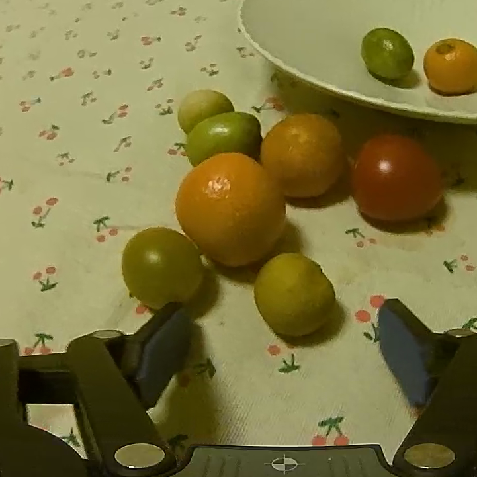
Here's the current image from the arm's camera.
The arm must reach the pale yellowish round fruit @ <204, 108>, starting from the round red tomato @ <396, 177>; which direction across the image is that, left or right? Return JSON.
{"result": "left"}
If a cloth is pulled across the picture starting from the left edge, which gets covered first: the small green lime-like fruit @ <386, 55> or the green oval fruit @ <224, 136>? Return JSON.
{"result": "the green oval fruit"}
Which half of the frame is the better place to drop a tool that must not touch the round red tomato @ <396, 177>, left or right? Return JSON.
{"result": "left"}
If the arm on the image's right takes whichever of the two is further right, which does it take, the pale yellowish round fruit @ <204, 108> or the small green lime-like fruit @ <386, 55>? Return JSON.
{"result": "the small green lime-like fruit"}
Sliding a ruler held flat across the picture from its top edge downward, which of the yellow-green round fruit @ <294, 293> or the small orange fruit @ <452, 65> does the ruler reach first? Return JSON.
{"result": "the small orange fruit"}
